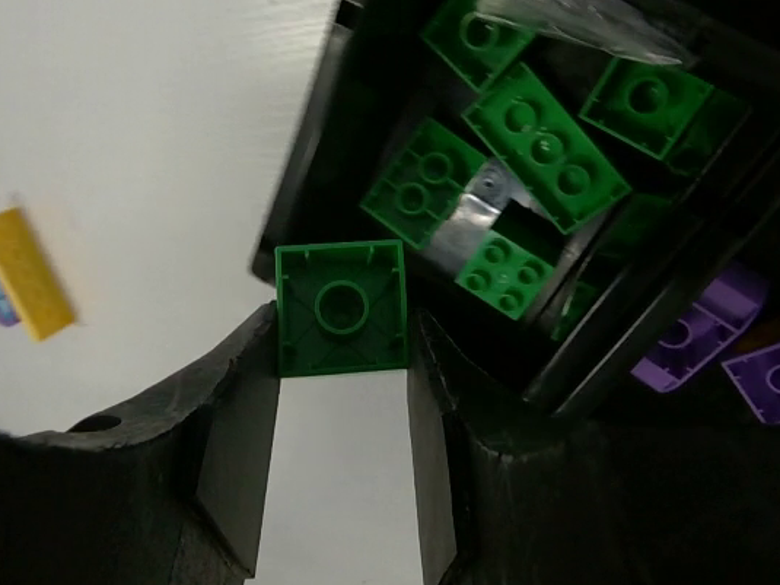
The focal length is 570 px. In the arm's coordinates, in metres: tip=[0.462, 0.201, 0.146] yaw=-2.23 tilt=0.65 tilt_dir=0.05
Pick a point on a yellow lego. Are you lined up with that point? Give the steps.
Yellow lego: pixel (22, 272)
Spot straight below the gripper: (345, 321)
Error right in the image ≈ -0.319 m
Error up in the image ≈ -0.094 m, after correcting for the viewing angle (in raw pixels, the point is above the landing spot)
Image right, in the arm's axes = (cos(yaw), sin(yaw)) = (cos(-2.23), sin(-2.23)) = (-0.612, -0.790)
Image up, in the arm's axes = (-sin(yaw), cos(yaw)) = (0.790, -0.612)
Move = error right × image right + error up × image up = -0.319 × (-0.612, -0.790) + (-0.094) × (0.790, -0.612) = (0.121, 0.310) m
New position = tip + move = (0.462, 0.201) + (0.121, 0.310) = (0.583, 0.511) m
Length of the move = √(0.121² + 0.310²) = 0.333 m
Lined up (within 0.02 m)? 0.333 ≥ 0.02, so no
